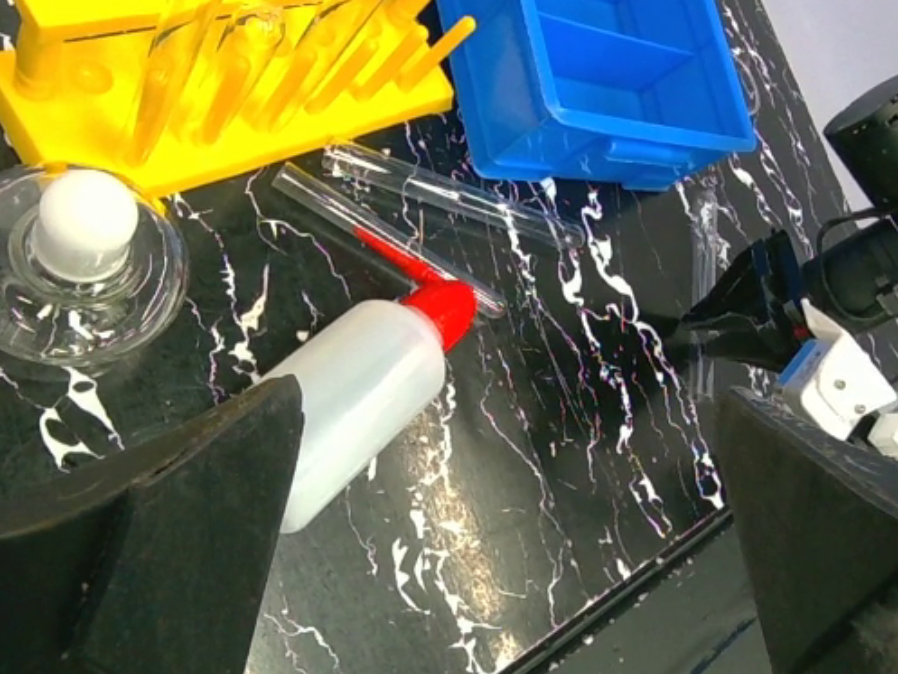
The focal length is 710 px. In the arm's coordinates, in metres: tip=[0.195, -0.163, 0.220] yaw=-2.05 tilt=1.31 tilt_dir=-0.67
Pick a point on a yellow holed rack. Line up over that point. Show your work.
Yellow holed rack: pixel (60, 93)
Going straight down, the gripper lands at: (229, 493)
Gap right in the picture ~ -0.101 m
Gap up in the picture ~ 0.157 m
Picture right, in the arm's axes = (cos(yaw), sin(yaw)) = (cos(-2.05), sin(-2.05)) = (-0.461, -0.887)
Picture up, in the arm's axes = (-sin(yaw), cos(yaw)) = (0.887, -0.461)
Move = gap right * picture right + gap up * picture up = -0.101 * (-0.461, -0.887) + 0.157 * (0.887, -0.461) = (0.186, 0.017) m
Goal = tip + move = (0.195, -0.163) + (0.186, 0.017) = (0.381, -0.146) m
Length of the move = sqrt(0.186**2 + 0.017**2) = 0.187 m
Already lined up (within 0.02 m)? 0.187 >= 0.02, so no
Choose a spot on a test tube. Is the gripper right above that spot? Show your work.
Test tube: pixel (297, 183)
Going straight down, the gripper lands at: (229, 493)
Gap right in the picture ~ 0.007 m
Gap up in the picture ~ 0.157 m
Picture right, in the arm's axes = (cos(yaw), sin(yaw)) = (cos(-2.05), sin(-2.05)) = (-0.461, -0.887)
Picture up, in the arm's axes = (-sin(yaw), cos(yaw)) = (0.887, -0.461)
Move = gap right * picture right + gap up * picture up = 0.007 * (-0.461, -0.887) + 0.157 * (0.887, -0.461) = (0.136, -0.079) m
Goal = tip + move = (0.195, -0.163) + (0.136, -0.079) = (0.331, -0.242) m
Length of the move = sqrt(0.136**2 + (-0.079)**2) = 0.157 m
Lined up (within 0.02 m)? 0.157 >= 0.02, so no
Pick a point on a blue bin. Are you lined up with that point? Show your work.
Blue bin: pixel (595, 73)
Going straight down, the gripper lands at: (229, 493)
Gap right in the picture ~ 0.207 m
Gap up in the picture ~ 0.319 m
Picture right, in the arm's axes = (cos(yaw), sin(yaw)) = (cos(-2.05), sin(-2.05)) = (-0.461, -0.887)
Picture up, in the arm's axes = (-sin(yaw), cos(yaw)) = (0.887, -0.461)
Move = gap right * picture right + gap up * picture up = 0.207 * (-0.461, -0.887) + 0.319 * (0.887, -0.461) = (0.188, -0.331) m
Goal = tip + move = (0.195, -0.163) + (0.188, -0.331) = (0.383, -0.494) m
Length of the move = sqrt(0.188**2 + (-0.331)**2) = 0.381 m
Lined up (within 0.02 m)? 0.381 >= 0.02, so no
